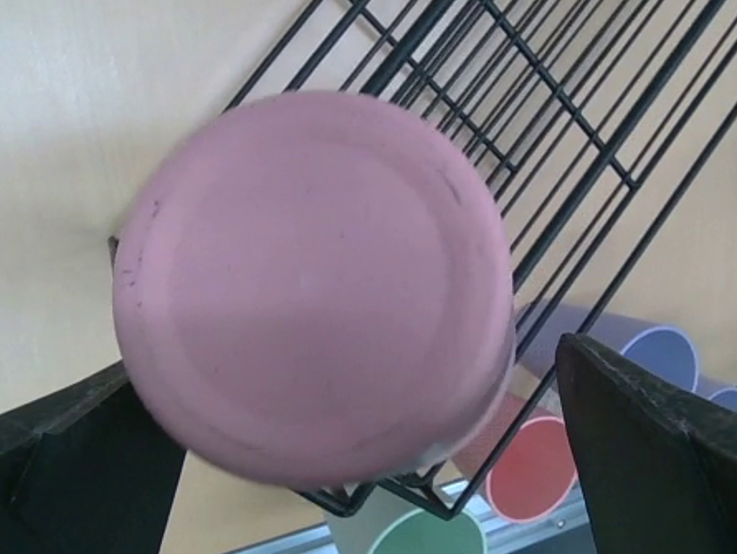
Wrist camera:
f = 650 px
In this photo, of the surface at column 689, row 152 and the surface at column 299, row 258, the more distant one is the surface at column 689, row 152.
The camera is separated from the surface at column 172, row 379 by 4.1 in.
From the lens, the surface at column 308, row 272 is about 4.0 in away.
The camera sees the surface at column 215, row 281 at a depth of 4.1 in.
